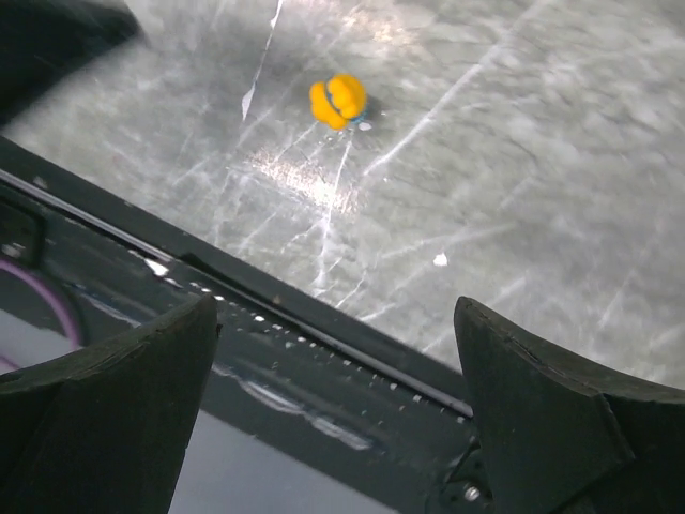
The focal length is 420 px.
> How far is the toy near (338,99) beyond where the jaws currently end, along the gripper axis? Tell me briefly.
Something like 138 mm.
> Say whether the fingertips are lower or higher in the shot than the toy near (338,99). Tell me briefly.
In the shot, the fingertips appear lower than the toy near (338,99).
